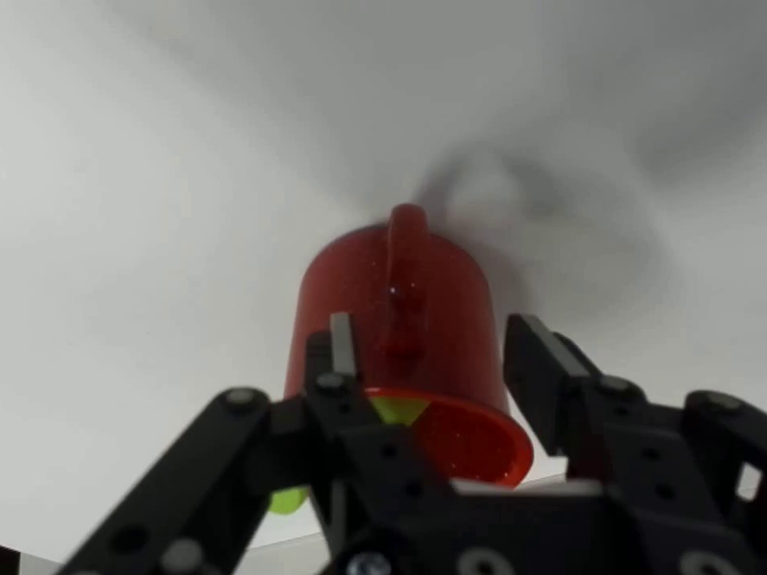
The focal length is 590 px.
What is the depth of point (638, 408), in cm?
11.8
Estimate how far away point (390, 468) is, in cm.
9.3
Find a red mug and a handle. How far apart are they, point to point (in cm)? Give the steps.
Red mug: at (391, 274), depth ~ 18.9 cm
Handle: at (402, 342), depth ~ 18.2 cm
Difference across the image ~ 2.1 cm
Depth difference = 18.9 - 18.2 = 0.7 cm
Straight-line distance = sqrt(difference across the image**2 + depth difference**2) = sqrt(2.1**2 + 0.7**2) = 2.2 cm
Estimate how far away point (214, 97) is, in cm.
20.3
